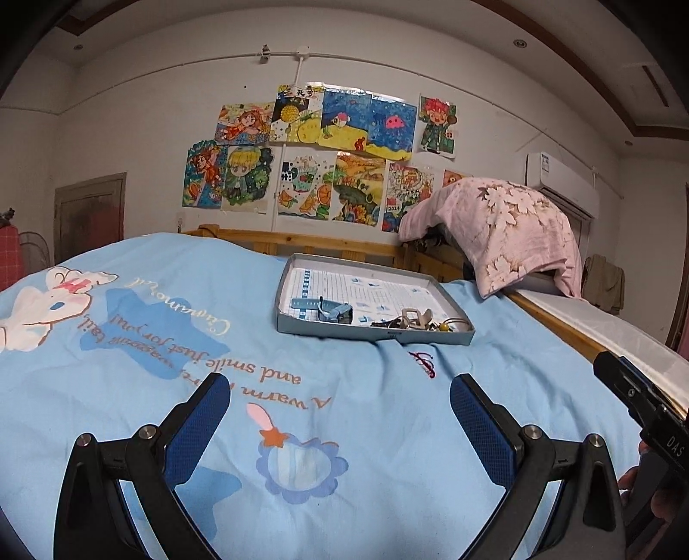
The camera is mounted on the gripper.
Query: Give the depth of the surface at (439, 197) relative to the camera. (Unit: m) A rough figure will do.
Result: About 0.88 m.
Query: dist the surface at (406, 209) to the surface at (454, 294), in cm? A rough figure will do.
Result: 83 cm or so.
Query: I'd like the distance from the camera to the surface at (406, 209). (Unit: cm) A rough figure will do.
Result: That's 131 cm.
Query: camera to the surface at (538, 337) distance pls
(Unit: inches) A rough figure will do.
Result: I'd estimate 15 in.
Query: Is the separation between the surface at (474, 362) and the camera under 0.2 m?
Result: No.
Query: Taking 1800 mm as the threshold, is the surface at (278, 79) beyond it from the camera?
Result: No.
